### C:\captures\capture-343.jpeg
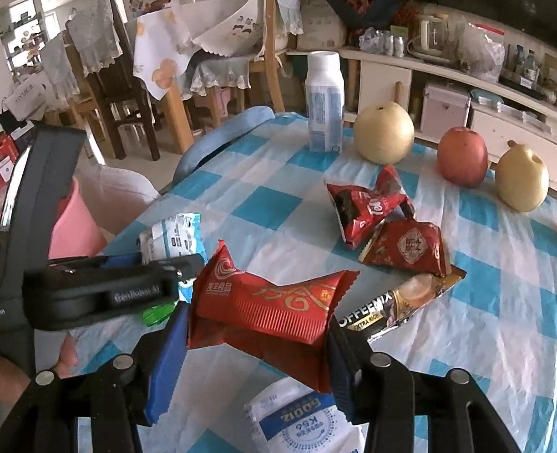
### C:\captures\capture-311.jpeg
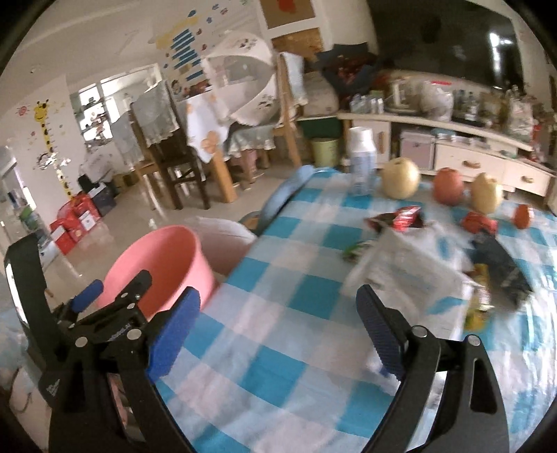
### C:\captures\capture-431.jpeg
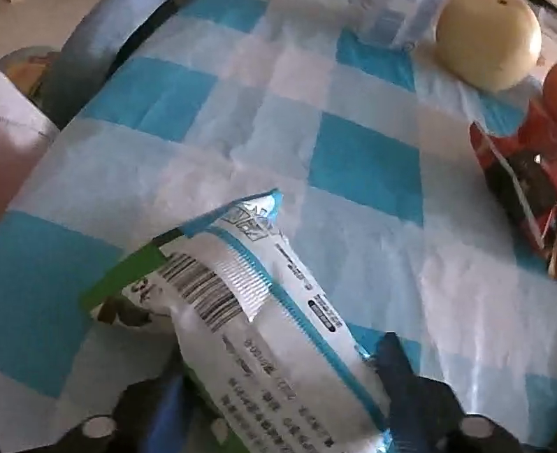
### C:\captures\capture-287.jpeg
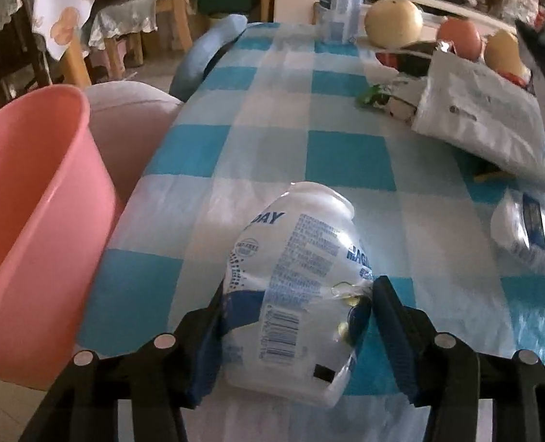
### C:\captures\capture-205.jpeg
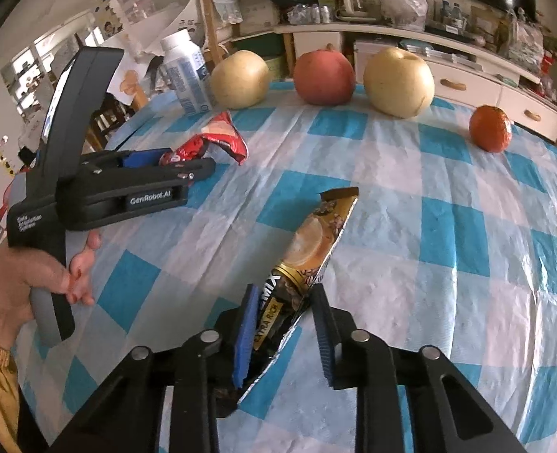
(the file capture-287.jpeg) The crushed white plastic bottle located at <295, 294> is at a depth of 95 mm.
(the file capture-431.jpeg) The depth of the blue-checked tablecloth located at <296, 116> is 206 mm.
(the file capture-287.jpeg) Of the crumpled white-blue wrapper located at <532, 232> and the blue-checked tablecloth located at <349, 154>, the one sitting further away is the blue-checked tablecloth.
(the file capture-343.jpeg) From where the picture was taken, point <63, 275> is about 97 mm away.
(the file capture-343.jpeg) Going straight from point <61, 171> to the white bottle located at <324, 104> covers 297 mm.
